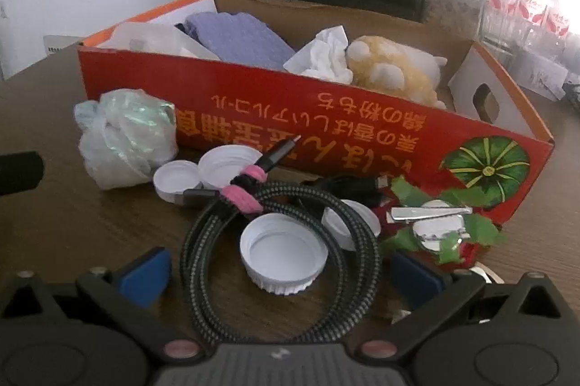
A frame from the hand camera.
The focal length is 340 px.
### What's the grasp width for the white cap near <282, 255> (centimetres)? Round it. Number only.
4

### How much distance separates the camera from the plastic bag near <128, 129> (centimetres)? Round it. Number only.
17

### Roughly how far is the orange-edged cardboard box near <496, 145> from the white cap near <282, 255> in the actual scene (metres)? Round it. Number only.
0.13

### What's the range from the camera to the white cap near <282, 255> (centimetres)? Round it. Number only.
15

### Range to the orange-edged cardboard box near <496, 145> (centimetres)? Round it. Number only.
16

